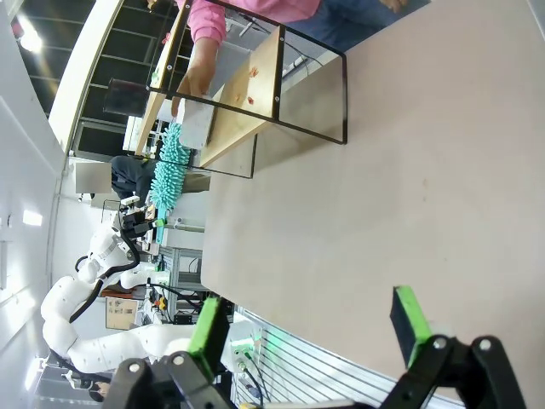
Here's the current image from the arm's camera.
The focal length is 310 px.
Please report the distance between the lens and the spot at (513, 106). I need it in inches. The camera is separated from the spot at (513, 106) by 11.0 inches.
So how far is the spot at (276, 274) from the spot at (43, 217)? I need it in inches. The spot at (276, 274) and the spot at (43, 217) are 185.5 inches apart.
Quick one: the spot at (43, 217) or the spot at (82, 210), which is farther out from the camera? In terms of distance to the camera, between the spot at (82, 210) and the spot at (43, 217) the larger belongs to the spot at (82, 210).
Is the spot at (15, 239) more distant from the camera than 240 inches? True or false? false
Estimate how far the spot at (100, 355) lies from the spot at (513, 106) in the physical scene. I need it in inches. The straight-line distance between the spot at (513, 106) and the spot at (100, 355) is 43.7 inches.
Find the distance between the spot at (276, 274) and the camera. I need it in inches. The distance from the camera to the spot at (276, 274) comes out to 27.9 inches.
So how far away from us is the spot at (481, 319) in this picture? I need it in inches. In this image, the depth of the spot at (481, 319) is roughly 11.4 inches.
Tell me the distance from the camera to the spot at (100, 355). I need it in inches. The camera is separated from the spot at (100, 355) by 29.8 inches.
